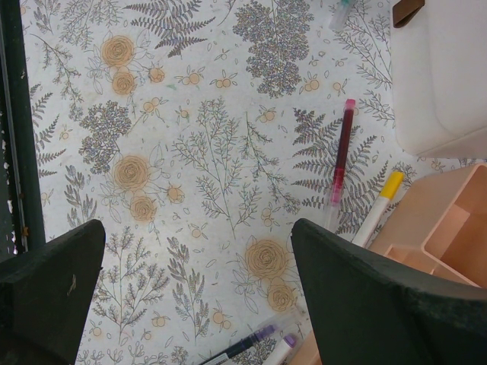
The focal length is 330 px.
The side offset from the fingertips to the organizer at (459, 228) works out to 26.1 centimeters right.
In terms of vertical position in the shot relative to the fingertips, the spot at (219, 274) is further down.
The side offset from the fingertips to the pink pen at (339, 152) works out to 14.7 centimeters right.
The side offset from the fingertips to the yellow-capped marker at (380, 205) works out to 18.2 centimeters right.
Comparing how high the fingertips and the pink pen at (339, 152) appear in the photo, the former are lower.
